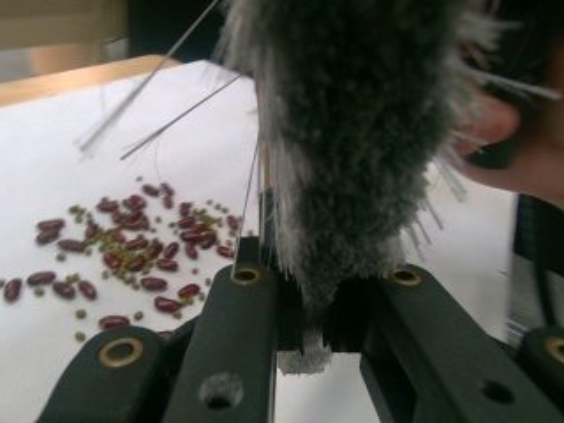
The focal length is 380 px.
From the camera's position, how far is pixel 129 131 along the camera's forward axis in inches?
15.35

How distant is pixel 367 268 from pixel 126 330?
46 mm

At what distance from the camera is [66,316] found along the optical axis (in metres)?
0.210

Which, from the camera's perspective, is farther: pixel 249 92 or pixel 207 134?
pixel 249 92

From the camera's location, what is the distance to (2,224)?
0.252 metres

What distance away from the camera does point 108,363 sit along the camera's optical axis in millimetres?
56

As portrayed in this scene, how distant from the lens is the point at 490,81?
0.170 metres

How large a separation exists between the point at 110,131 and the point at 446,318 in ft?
1.264

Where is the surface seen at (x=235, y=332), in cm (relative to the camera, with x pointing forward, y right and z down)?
(6.1, -0.8, 1.9)

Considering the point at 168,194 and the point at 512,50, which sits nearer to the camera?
the point at 512,50

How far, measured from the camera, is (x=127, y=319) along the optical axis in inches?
8.40

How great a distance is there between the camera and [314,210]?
6.7 cm

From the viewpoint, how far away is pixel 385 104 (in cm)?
5.5

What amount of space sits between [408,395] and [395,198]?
3.5 cm

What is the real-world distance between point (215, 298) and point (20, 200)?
0.276 meters

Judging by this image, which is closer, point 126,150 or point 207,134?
point 126,150

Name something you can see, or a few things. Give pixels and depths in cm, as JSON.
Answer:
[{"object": "grey bristles", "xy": [348, 133], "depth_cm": 5.8}]

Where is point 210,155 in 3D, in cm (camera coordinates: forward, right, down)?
(38.7, -7.3, -5.7)
